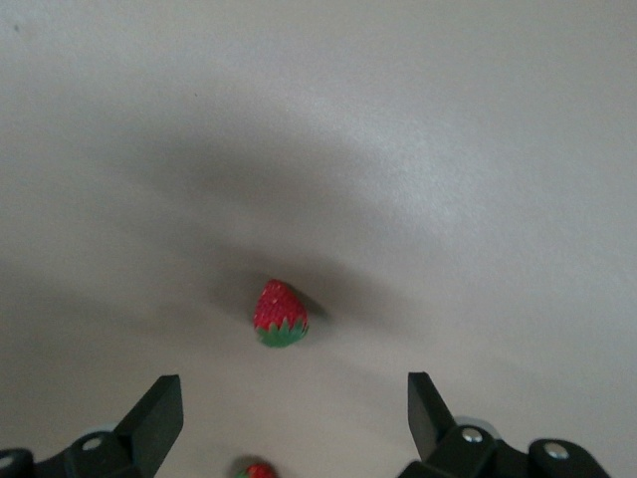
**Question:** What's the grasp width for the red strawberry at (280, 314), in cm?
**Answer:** 2.8

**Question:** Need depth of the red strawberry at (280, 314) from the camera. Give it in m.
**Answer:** 0.203

